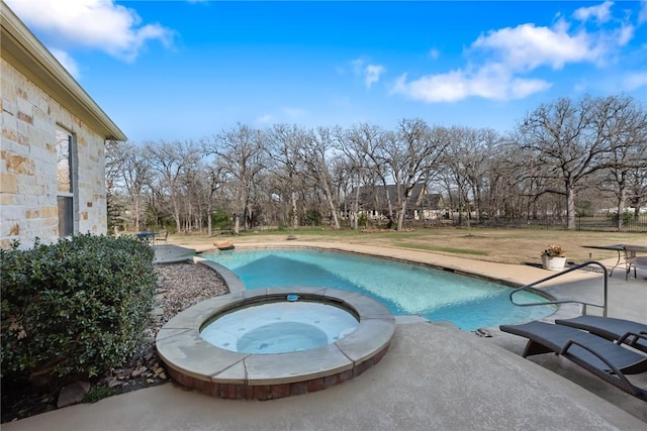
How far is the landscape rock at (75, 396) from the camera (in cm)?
212.9
